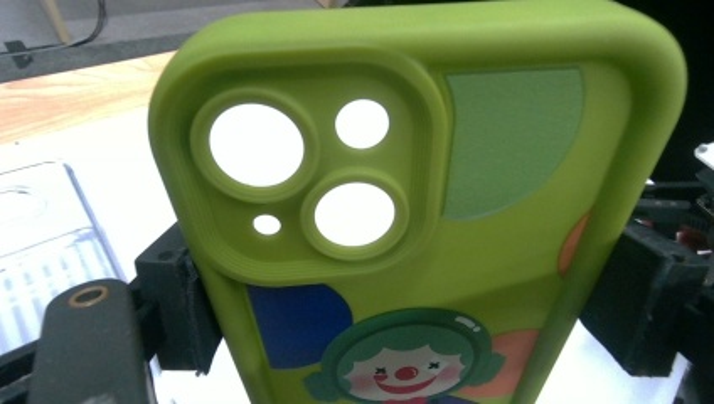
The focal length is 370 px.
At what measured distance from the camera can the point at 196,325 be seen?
7.4cm

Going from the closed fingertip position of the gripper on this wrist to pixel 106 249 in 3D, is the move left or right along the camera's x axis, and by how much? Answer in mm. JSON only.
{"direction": "left", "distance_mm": 195}

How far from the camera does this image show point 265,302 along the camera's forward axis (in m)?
0.075

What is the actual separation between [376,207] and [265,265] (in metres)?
0.024

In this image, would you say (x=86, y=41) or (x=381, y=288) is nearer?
(x=381, y=288)

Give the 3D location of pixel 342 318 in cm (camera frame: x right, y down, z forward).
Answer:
(-0.3, 2.5, 7.7)

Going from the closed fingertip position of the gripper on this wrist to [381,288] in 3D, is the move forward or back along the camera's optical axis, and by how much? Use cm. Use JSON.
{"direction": "back", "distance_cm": 3.8}

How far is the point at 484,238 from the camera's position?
2.75 inches

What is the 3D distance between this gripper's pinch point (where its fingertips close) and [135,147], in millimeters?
303

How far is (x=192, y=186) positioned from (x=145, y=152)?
31.4 centimetres

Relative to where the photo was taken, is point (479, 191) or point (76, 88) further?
point (76, 88)

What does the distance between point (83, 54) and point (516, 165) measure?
5.747 feet

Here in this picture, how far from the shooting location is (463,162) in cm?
6.2

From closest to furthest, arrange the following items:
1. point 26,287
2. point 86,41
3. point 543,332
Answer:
point 543,332 → point 26,287 → point 86,41

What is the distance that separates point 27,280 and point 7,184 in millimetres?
88

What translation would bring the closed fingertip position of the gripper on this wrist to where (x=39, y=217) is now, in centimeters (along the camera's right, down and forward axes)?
(-24.3, 1.0, 15.4)

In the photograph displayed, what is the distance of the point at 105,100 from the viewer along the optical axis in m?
0.366

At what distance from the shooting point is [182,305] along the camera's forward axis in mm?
72

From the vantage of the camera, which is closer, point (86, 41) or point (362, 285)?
point (362, 285)

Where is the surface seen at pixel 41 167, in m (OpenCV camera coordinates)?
(-0.253, -0.028, 0.291)

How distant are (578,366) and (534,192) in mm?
328

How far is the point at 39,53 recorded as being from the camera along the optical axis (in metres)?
1.309

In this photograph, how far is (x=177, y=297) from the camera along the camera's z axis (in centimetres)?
7.2

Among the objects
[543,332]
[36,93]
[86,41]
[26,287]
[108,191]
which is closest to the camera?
[543,332]

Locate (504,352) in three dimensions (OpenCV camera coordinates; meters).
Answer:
(0.036, 0.037, 0.089)

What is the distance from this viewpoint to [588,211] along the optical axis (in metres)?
0.068

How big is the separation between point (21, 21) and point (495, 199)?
6.433 ft
